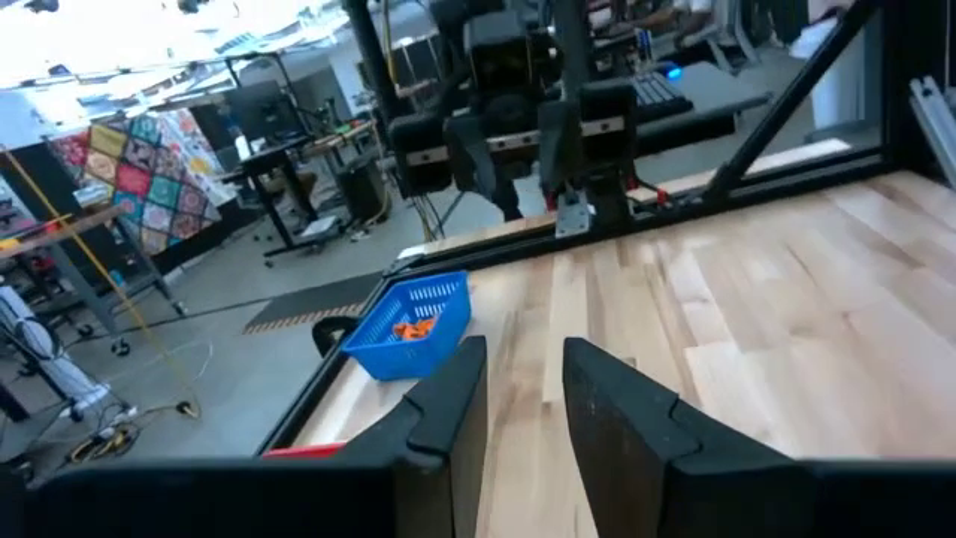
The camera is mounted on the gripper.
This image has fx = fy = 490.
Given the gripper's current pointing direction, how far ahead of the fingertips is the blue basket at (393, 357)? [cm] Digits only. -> 36.7
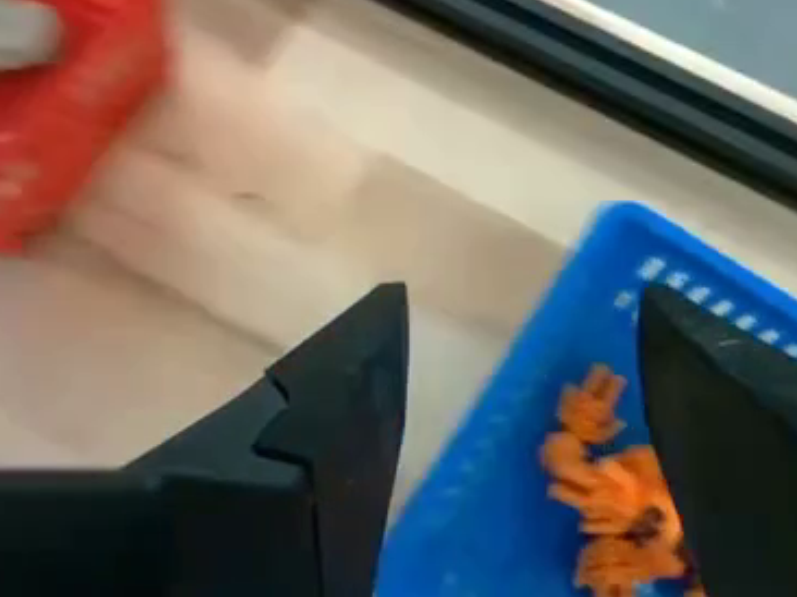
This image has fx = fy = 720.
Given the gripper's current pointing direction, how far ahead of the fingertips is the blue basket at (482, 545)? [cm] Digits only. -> 6.2
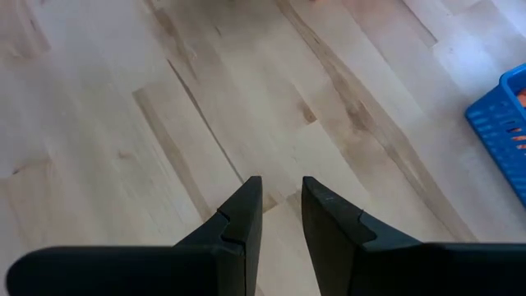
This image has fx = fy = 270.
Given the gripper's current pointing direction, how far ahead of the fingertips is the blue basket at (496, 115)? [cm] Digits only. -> 11.0
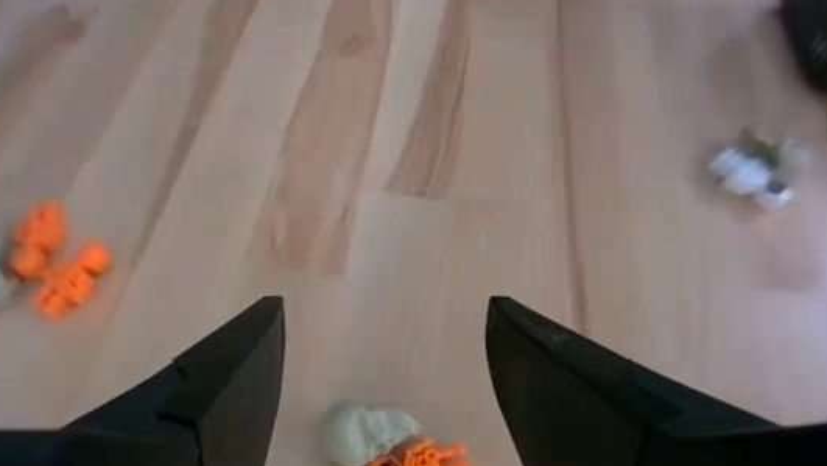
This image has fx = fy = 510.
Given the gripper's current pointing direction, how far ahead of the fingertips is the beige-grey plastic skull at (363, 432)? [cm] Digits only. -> 4.0
